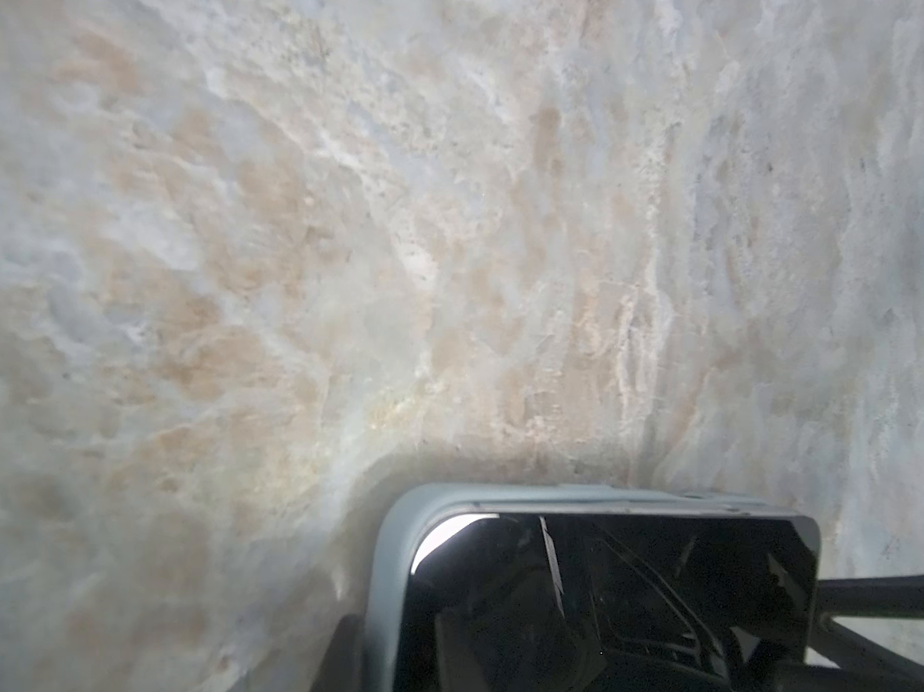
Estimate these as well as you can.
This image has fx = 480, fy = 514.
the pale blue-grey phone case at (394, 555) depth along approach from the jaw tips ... 0.7cm.
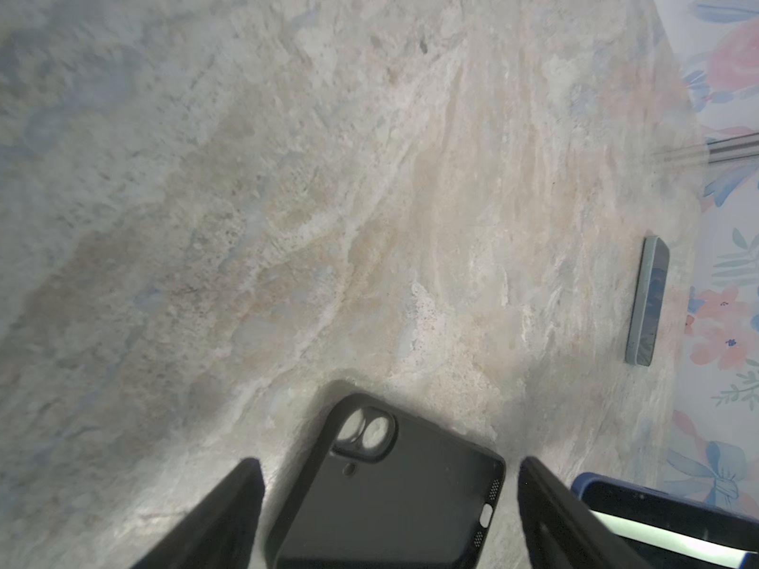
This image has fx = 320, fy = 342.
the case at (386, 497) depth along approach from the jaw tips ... 4.0cm.
